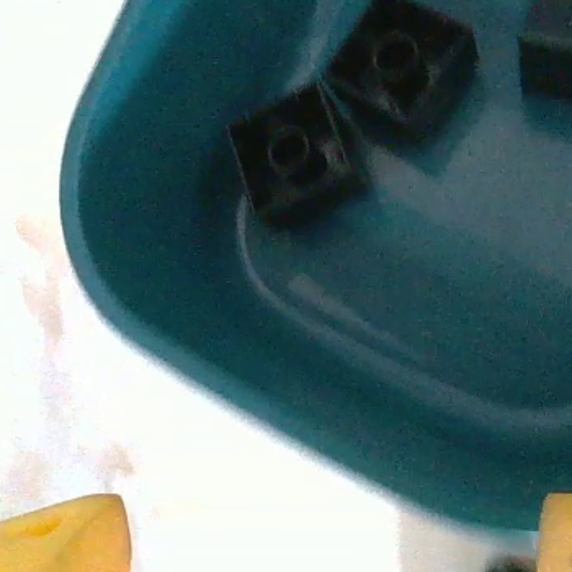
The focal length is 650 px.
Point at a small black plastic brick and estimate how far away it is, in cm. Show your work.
Position in the image: (404, 64)
Edge pixels: (350, 35), (461, 91)
Size in the image = sqrt((461 - 350)**2 + (91 - 35)**2) = 124 px
Actual size ~ 3.6 cm
Distance = focal length * actual size / size in the image = 650 * 3.6 / 124 = 18.9 cm
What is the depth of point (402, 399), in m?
0.18
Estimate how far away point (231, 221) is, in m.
0.21
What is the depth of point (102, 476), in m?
0.21
